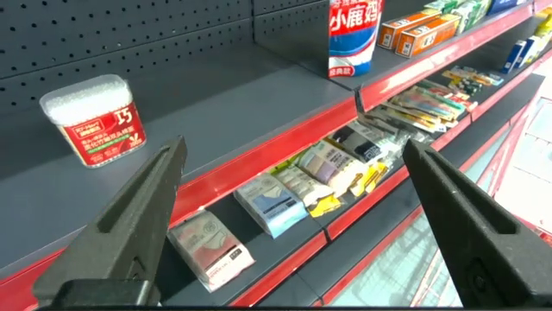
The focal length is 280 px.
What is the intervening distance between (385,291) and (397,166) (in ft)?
1.93

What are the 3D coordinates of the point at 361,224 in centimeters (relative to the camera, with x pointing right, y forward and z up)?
(38.0, 124.3, -27.9)

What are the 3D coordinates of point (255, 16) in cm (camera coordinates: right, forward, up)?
(-4.6, 64.7, 33.2)

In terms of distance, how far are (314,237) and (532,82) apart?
2.48m

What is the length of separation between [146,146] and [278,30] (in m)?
0.48

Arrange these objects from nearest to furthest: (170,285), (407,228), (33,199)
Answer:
(33,199) → (170,285) → (407,228)

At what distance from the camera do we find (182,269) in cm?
69.5

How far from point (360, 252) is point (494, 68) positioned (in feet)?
4.02

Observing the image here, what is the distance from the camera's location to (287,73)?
542mm

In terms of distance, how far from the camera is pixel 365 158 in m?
0.84

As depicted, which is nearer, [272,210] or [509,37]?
[272,210]

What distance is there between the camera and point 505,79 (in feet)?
4.58

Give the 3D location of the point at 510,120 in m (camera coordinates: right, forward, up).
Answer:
(1.496, 1.783, 0.257)

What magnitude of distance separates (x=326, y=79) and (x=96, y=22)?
1.342ft

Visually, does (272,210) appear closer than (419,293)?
Yes

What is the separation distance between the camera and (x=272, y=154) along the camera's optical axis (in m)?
0.40

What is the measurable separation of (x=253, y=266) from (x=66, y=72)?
1.831 ft

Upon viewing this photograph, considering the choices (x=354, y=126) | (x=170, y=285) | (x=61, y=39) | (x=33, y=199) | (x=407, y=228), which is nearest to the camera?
(x=33, y=199)

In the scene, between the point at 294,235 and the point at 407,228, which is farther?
the point at 407,228

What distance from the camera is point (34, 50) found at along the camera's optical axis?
1.456 ft

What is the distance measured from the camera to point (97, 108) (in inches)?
12.54

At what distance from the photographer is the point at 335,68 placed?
1.643 ft

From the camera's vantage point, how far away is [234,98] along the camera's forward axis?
1.550 feet
